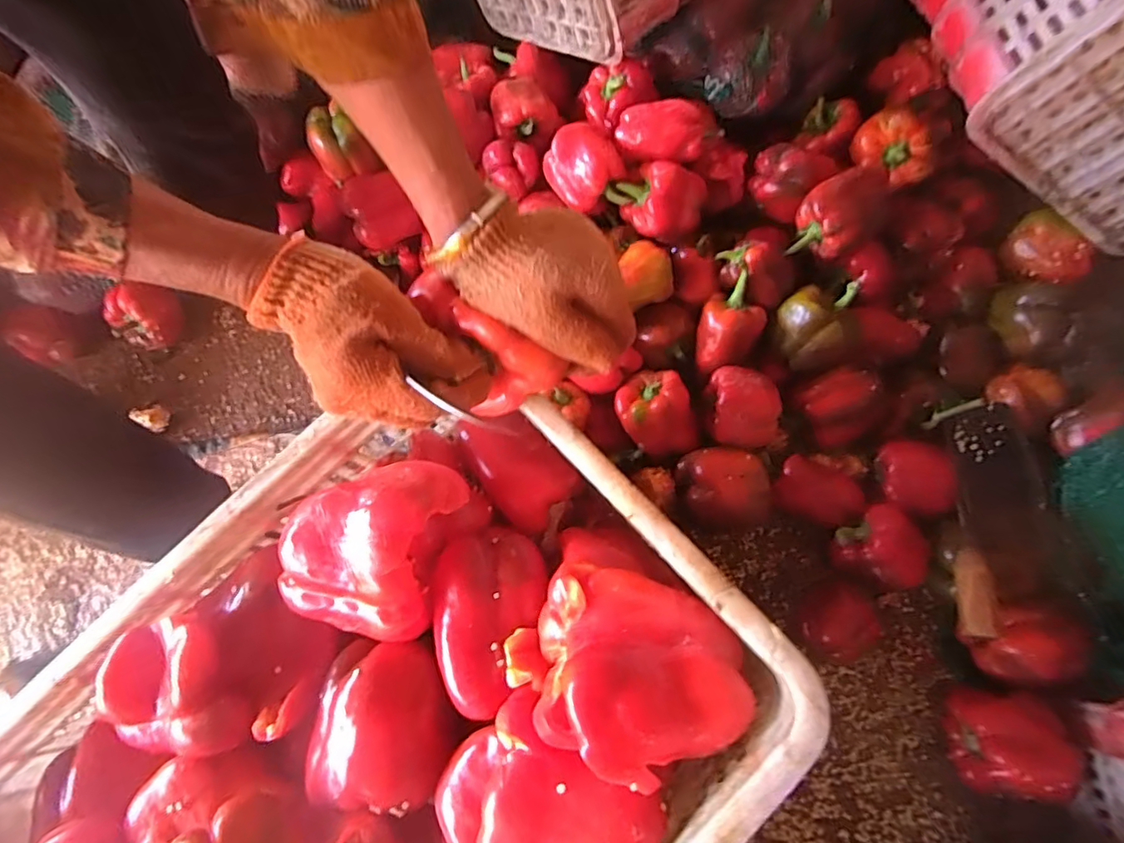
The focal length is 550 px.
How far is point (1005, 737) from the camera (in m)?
0.512
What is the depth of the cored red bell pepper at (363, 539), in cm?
39.2
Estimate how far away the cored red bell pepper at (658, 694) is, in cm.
33.4
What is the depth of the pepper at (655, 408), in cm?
67.4
